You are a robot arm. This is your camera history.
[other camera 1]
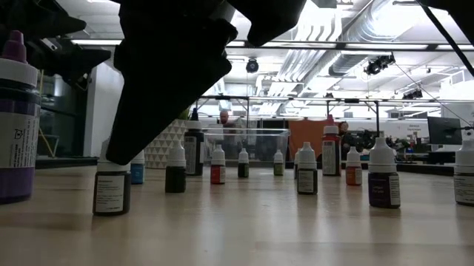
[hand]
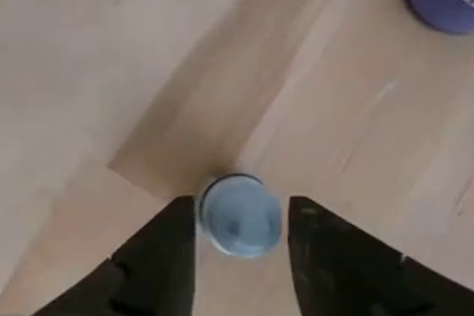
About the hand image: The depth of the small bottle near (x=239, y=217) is 0.108 m.
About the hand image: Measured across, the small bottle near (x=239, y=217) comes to 0.021 m.
